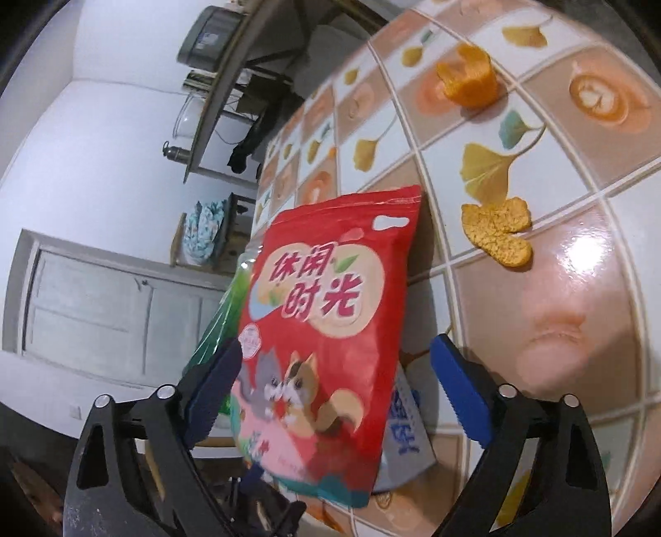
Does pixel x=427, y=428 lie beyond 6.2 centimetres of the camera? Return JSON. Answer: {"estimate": true}
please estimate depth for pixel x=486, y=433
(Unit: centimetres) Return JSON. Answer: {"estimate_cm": 5.8}
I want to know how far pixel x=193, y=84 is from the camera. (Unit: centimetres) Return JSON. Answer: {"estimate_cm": 73.5}
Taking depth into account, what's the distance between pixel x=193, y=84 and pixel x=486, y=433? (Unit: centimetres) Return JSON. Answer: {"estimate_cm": 128.3}
